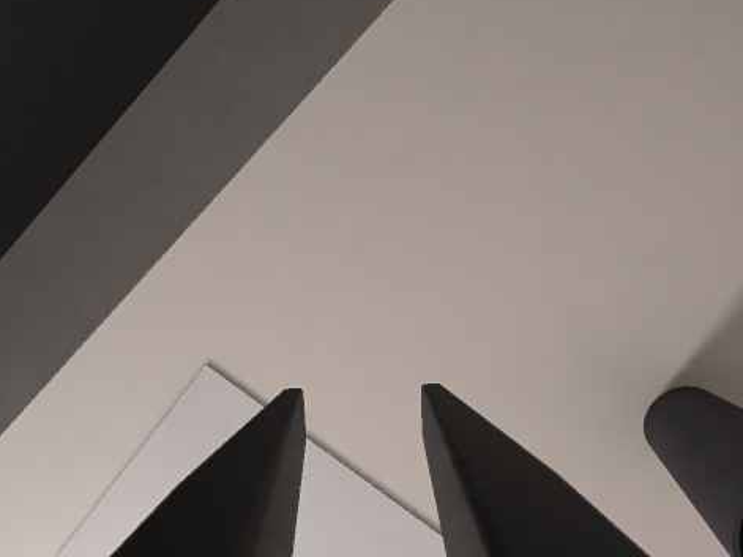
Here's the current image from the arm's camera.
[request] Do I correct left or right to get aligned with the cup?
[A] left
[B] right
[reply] B
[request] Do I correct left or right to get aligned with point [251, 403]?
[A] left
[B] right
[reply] A
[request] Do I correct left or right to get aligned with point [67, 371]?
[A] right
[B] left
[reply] B
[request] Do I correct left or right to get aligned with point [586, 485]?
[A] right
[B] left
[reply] A
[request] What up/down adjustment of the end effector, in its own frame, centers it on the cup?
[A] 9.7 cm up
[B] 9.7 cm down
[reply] B
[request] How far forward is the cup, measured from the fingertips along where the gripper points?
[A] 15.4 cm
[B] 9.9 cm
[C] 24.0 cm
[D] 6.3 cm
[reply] A
